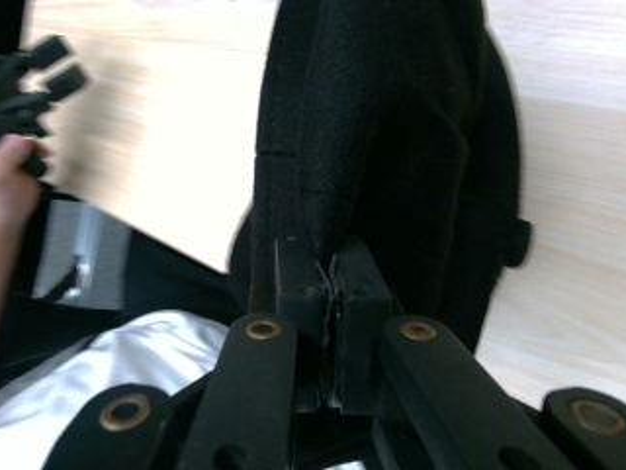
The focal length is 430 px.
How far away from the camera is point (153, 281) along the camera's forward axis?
519 millimetres

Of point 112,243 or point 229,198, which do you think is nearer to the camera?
point 229,198

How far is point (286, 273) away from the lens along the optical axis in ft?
0.289

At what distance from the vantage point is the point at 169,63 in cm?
41.0

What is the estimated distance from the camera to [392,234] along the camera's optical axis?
0.128m

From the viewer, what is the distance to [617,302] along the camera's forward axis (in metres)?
0.250

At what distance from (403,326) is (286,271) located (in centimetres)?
2.6

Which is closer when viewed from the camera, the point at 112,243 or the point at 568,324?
the point at 568,324

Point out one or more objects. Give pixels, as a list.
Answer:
- dark cloth (384, 118)

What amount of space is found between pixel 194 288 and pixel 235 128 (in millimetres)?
217

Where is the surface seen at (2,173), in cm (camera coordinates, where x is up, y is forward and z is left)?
(6.1, 39.3, 30.5)

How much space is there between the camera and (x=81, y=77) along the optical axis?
1.289 ft

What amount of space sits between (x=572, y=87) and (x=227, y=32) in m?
0.271

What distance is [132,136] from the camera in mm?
442

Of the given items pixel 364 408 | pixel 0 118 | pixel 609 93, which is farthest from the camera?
pixel 0 118

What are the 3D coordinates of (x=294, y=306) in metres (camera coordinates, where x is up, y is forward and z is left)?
(-0.014, 0.081, 0.004)

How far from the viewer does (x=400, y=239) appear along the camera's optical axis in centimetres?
12.8

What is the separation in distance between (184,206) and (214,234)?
0.046 m
